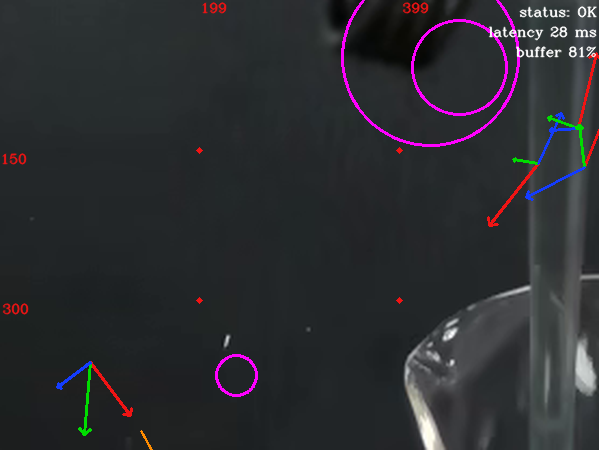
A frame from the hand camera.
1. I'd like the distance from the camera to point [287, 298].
about 40.1 centimetres
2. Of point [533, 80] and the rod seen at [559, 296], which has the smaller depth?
the rod seen at [559, 296]
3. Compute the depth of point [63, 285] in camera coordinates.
about 41.7 centimetres
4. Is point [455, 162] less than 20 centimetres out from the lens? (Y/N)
N
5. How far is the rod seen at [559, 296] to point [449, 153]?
about 16.6 centimetres
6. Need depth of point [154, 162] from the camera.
about 44.6 centimetres
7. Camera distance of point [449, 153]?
about 43.0 centimetres
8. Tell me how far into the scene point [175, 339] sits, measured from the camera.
about 39.7 centimetres
